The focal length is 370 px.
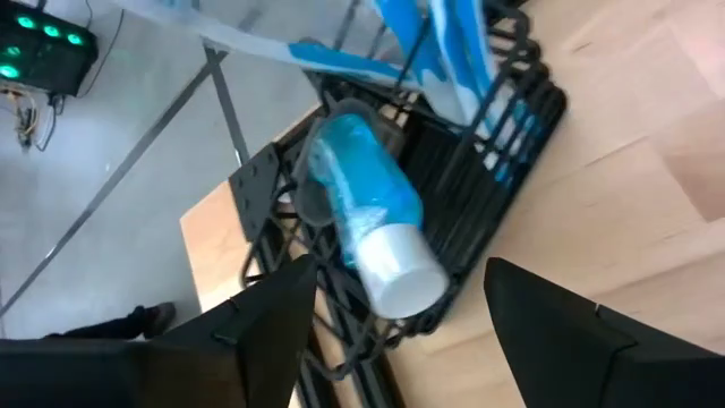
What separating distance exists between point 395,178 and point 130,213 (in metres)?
2.47

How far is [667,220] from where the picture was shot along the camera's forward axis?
0.561ft

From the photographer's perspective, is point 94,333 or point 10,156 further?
point 10,156

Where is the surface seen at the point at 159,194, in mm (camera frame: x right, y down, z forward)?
(-1132, -73, 1996)

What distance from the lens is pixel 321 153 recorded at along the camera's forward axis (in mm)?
153

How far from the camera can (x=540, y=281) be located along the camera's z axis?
86 millimetres

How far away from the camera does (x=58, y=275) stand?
270.9cm

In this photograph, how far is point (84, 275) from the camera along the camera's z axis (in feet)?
8.12

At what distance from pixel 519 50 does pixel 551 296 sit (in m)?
0.08

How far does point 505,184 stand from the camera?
0.20 m

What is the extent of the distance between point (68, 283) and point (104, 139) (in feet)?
3.63

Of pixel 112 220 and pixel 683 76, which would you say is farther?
pixel 112 220

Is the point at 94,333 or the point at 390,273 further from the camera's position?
the point at 94,333

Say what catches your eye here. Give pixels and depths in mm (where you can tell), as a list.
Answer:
- black wire holder (476, 147)
- blue tube (363, 215): 124 mm

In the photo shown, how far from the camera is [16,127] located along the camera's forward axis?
10.616 ft

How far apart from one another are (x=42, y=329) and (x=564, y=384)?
12.761ft

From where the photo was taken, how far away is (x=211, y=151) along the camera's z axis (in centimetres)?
174.7

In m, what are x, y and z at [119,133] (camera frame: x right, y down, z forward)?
(-1.542, -0.466, 2.273)
